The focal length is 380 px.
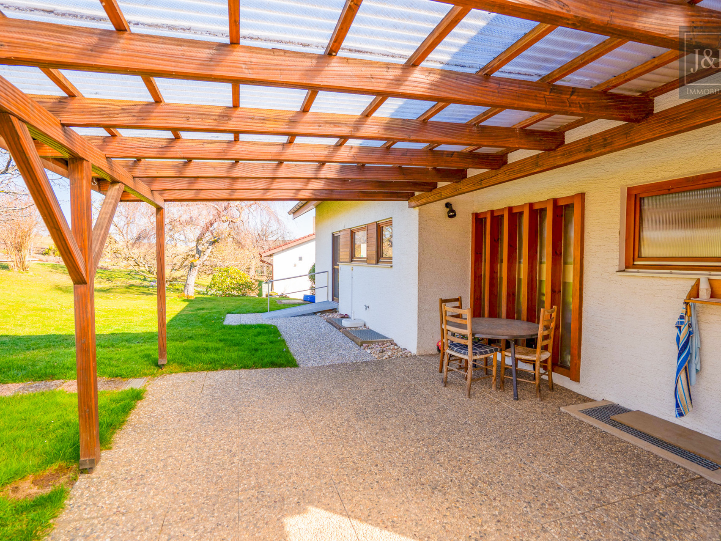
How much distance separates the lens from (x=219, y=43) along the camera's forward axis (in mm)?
1937

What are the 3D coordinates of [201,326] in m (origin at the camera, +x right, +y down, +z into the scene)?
(-3.49, 1.23, 8.41)

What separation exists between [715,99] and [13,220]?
16.6 meters

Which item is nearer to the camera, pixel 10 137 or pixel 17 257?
pixel 10 137

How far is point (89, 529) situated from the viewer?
87.6 inches

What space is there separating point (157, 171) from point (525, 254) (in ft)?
14.8

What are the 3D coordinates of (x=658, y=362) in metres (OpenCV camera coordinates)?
(2.72, 0.84, 3.47)

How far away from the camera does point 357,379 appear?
4.91m

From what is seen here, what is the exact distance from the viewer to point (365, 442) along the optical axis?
3.23 meters

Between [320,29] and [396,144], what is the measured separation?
199cm

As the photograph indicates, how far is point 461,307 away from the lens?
5.92 meters

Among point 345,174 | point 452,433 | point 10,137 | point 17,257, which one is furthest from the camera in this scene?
point 17,257

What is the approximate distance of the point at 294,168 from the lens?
4.39 meters

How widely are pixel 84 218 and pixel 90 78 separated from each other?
1.07m

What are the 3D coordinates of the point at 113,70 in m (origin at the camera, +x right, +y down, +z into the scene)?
(-1.18, -0.96, 1.83)

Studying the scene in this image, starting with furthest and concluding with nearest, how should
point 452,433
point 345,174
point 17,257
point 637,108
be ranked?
point 17,257 > point 345,174 > point 452,433 > point 637,108

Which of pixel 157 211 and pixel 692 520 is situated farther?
pixel 157 211

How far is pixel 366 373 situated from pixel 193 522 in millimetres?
3102

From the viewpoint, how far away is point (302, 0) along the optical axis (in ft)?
5.69

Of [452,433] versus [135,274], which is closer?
[452,433]

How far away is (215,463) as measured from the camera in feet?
9.58

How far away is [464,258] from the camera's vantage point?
20.4 feet

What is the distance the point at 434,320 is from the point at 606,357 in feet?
8.46
